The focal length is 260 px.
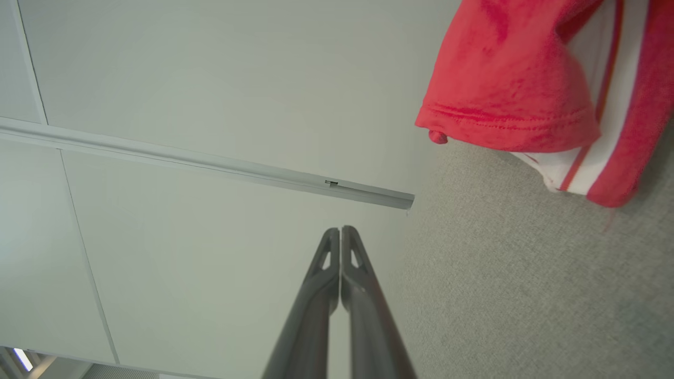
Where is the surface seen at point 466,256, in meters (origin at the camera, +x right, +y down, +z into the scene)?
(0.124, 0.042, 0.243)

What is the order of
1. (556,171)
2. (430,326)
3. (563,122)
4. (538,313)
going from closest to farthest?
(563,122) → (556,171) → (538,313) → (430,326)

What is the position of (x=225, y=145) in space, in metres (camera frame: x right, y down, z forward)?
(-0.288, -0.175, 0.690)

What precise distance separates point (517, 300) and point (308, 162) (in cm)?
59.9

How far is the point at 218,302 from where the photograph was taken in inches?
37.28

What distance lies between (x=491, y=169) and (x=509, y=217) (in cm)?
5.5

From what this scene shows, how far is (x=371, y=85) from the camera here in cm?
62.1

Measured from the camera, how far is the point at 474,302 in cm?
22.0

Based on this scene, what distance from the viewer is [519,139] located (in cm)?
13.5

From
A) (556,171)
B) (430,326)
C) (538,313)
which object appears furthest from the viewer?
(430,326)

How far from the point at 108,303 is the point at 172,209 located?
1.780ft

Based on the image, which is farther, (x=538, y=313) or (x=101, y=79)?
(x=101, y=79)

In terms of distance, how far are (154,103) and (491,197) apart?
2.499 feet

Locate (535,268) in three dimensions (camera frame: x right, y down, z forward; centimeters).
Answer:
(13.4, 3.8, 16.9)

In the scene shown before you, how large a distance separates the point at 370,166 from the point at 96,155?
75.4 centimetres

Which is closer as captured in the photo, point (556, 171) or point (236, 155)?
point (556, 171)

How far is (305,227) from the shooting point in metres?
0.805

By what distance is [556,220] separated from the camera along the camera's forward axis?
16.1cm

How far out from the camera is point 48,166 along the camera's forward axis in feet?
2.339

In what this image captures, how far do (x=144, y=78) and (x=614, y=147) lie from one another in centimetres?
82.2

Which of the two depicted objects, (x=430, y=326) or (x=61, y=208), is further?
(x=61, y=208)

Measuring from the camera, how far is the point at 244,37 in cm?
57.9

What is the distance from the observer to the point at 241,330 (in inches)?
39.71
